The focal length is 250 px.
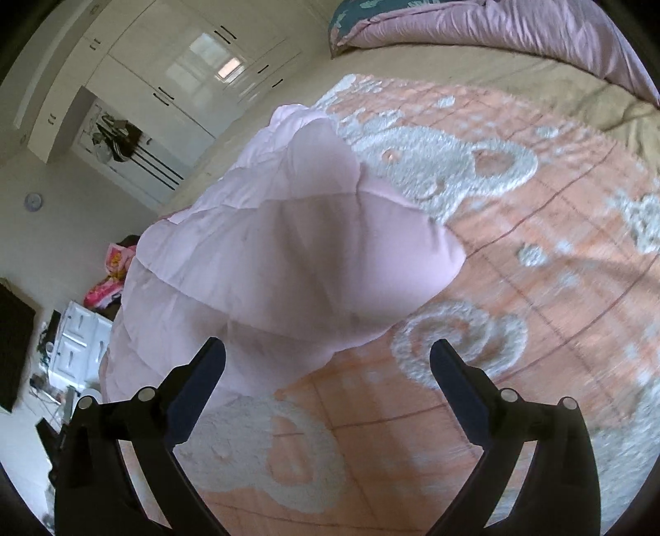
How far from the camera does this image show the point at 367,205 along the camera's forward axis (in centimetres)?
12.0

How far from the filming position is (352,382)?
15.5 cm

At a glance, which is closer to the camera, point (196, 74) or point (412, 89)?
point (412, 89)

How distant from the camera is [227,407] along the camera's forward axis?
0.174 metres

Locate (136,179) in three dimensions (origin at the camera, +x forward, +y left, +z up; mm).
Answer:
(2384, 2455, 1169)

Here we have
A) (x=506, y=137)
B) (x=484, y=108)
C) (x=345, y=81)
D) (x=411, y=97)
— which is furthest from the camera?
(x=345, y=81)

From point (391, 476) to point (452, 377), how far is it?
0.085 metres

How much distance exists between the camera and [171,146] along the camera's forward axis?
1.928m

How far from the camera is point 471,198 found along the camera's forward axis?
157 mm

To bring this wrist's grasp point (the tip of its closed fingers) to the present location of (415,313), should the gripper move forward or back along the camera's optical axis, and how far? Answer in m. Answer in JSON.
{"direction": "forward", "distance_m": 0.021}

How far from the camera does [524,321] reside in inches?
4.08

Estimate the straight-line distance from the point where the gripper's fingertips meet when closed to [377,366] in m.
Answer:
0.044

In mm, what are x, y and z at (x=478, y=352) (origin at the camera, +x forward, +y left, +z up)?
(116, -82, -45)

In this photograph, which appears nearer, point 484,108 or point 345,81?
point 484,108

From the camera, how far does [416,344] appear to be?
142mm

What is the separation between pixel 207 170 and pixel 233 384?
3.191ft

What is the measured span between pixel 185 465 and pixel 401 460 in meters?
0.219

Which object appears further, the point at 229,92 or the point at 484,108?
the point at 229,92

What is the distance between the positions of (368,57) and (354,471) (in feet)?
2.841

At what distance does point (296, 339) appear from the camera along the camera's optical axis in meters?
0.134

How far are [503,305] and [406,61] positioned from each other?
53.5 centimetres

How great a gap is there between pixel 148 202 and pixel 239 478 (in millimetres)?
3614

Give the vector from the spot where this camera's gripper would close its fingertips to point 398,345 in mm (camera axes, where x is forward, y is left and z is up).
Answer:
(19, -42, -10)

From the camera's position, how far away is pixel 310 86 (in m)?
0.665

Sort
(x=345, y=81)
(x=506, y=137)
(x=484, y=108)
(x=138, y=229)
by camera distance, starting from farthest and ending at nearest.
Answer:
(x=138, y=229) > (x=345, y=81) > (x=484, y=108) > (x=506, y=137)

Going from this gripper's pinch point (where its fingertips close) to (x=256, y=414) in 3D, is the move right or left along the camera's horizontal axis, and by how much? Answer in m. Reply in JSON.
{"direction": "left", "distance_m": 0.056}

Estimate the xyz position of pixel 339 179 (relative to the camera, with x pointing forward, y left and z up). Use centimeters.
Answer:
(12.4, -0.5, 4.6)
